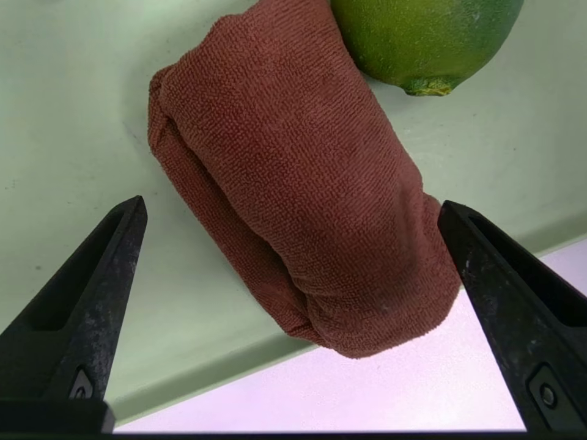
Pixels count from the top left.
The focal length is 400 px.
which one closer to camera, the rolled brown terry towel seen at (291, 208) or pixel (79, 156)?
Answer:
The rolled brown terry towel seen at (291, 208).
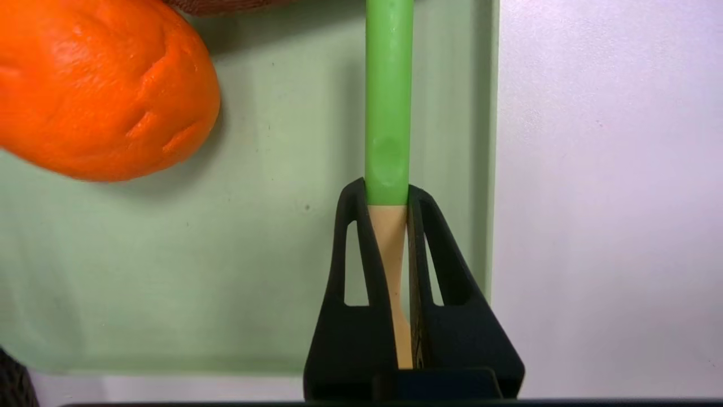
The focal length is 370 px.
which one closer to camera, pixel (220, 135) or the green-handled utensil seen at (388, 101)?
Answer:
The green-handled utensil seen at (388, 101).
